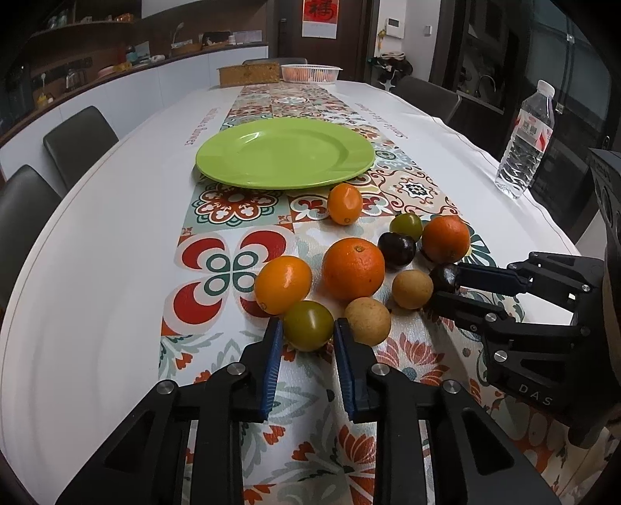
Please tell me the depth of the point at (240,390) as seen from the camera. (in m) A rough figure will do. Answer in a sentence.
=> The camera sees the point at (240,390) at a depth of 0.07 m.
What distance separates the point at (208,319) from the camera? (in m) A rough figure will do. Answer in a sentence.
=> The point at (208,319) has a depth from the camera of 0.14 m.
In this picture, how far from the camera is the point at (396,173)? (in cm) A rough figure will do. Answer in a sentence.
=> The z-distance from the camera to the point at (396,173) is 27 cm.
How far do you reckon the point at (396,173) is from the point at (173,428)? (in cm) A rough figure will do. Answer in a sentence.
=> As the crow flies, the point at (396,173) to the point at (173,428) is 31 cm.
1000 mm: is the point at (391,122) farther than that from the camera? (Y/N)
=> N
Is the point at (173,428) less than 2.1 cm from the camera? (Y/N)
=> N
